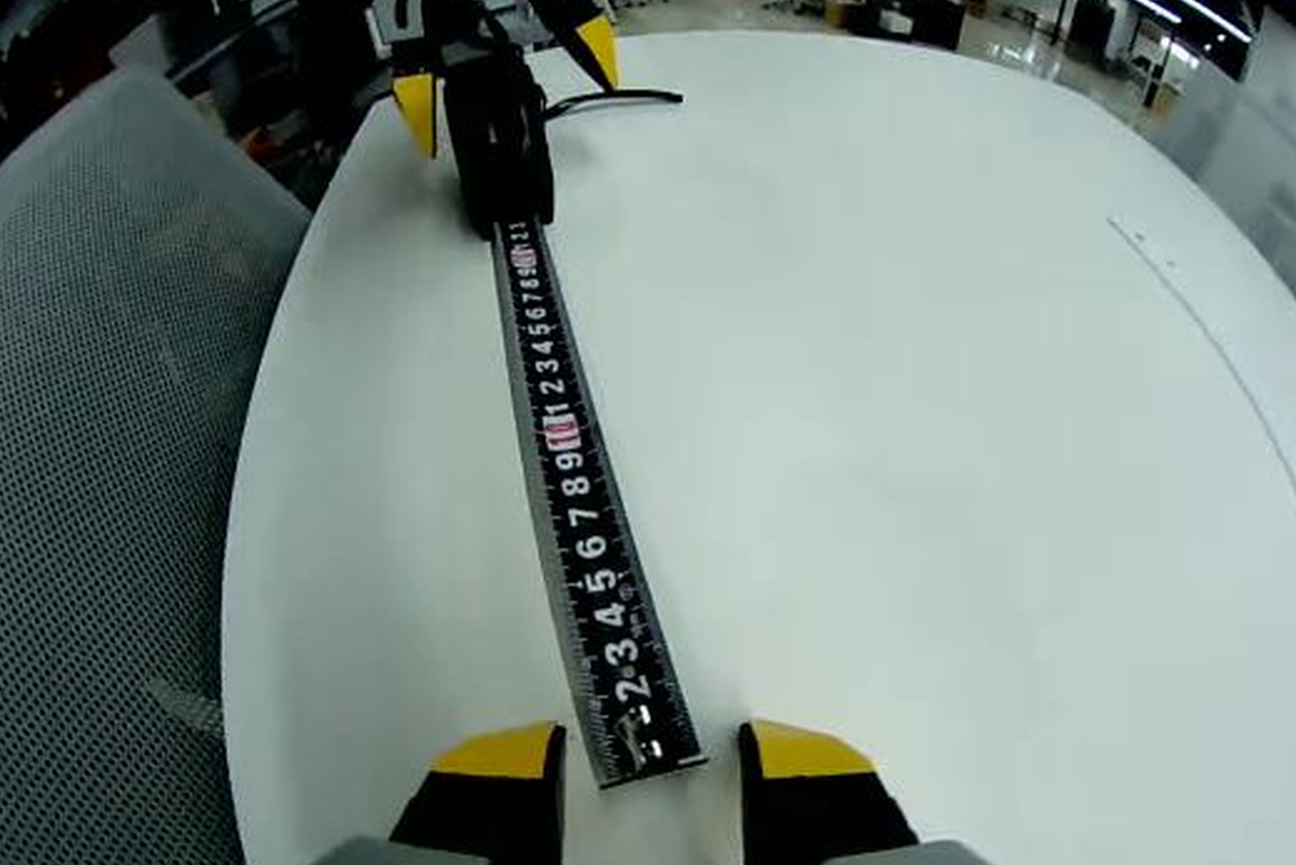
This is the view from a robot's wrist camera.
The tape measure is roughly 26 mm across.
The camera sees the tape measure at a depth of 122 mm.
